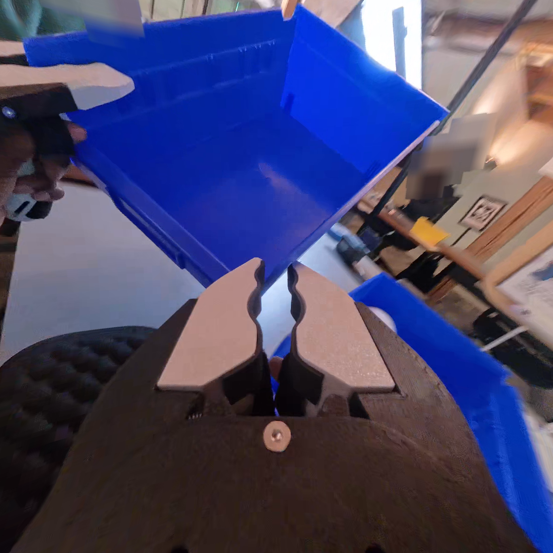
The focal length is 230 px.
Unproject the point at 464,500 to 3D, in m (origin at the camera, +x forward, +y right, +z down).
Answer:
(0.042, 0.034, 0.041)

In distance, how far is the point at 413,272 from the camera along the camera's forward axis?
195.4 cm

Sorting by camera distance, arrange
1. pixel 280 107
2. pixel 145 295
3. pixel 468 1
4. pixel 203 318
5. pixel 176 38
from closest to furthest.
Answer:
pixel 203 318
pixel 176 38
pixel 145 295
pixel 280 107
pixel 468 1

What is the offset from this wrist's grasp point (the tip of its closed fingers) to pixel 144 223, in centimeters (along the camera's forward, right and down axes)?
(2.5, -9.5, -3.0)

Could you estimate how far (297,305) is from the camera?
9.7 cm

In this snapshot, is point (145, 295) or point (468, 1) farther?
point (468, 1)

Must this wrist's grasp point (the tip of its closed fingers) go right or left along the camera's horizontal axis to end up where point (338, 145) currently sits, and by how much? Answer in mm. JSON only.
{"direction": "right", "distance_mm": 89}

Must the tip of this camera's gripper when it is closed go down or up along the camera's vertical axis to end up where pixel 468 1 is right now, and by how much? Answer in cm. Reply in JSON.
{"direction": "up", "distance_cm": 291.0}

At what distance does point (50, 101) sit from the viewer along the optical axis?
0.468 feet

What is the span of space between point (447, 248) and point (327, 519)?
1.835m

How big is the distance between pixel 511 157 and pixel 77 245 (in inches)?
281.06

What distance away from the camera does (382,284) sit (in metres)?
0.388

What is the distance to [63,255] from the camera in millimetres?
258

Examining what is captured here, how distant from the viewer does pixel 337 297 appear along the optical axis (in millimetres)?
97

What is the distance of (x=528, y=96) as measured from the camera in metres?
4.203

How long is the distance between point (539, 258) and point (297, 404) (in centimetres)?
47.9

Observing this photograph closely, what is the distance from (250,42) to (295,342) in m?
0.323

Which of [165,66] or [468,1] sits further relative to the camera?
[468,1]

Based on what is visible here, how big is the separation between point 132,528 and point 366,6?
0.990m

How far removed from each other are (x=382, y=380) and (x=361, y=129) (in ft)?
1.082

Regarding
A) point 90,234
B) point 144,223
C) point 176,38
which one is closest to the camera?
point 144,223

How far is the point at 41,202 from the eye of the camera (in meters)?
0.199

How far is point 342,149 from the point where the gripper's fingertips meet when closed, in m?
0.264

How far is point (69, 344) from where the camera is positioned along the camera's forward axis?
0.181 metres

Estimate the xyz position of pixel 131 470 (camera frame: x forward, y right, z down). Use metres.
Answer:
(0.045, -0.028, 0.037)

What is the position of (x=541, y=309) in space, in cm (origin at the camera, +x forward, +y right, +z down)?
(36.0, 41.1, 5.1)

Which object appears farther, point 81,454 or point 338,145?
point 338,145
